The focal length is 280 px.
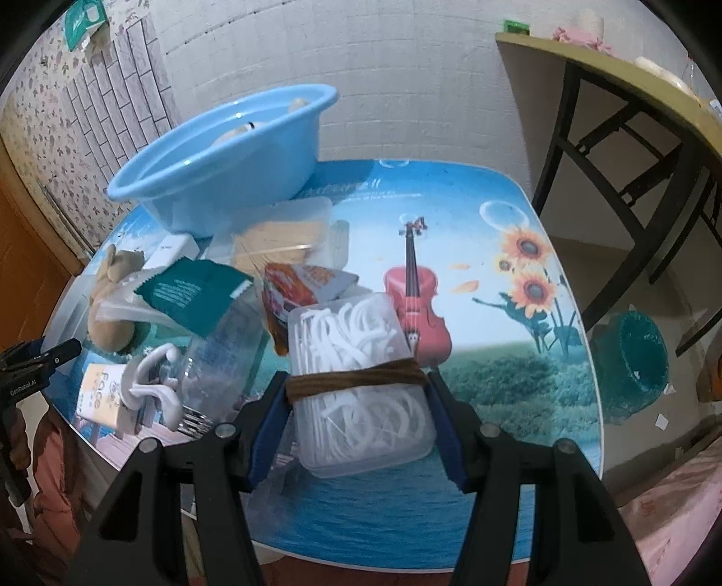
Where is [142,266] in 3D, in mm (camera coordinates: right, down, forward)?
(-214, -38, 212)

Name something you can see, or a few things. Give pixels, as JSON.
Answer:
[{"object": "clear floss-pick box", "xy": [357, 397]}]

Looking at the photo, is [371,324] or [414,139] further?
[414,139]

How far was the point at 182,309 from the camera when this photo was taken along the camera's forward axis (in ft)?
0.425

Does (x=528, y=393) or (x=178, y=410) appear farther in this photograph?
(x=528, y=393)

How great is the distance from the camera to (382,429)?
0.312 ft

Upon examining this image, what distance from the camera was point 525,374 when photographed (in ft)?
0.442

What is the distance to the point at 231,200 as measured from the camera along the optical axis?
19.2 cm

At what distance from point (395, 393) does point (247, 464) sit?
5.9cm

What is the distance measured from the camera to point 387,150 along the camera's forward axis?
689 mm

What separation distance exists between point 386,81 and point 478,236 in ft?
1.927

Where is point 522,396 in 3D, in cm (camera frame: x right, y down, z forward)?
(9.1, 5.1, 12.8)

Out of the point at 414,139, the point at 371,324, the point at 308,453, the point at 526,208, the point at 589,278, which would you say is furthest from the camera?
the point at 589,278

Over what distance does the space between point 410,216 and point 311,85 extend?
20.4cm

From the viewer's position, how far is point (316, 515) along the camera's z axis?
4.10 inches

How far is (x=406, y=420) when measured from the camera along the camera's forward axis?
96mm

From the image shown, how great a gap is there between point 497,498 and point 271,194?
24.1 cm

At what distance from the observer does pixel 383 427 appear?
9.5cm
